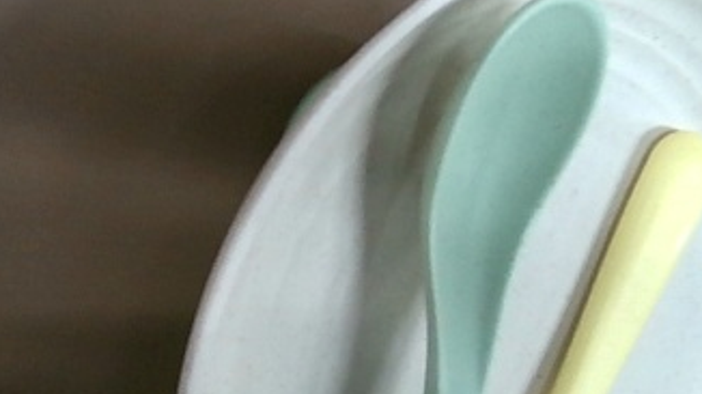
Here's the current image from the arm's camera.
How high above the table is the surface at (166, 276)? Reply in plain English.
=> It's 0mm up.
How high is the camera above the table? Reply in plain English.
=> It's 211mm up.
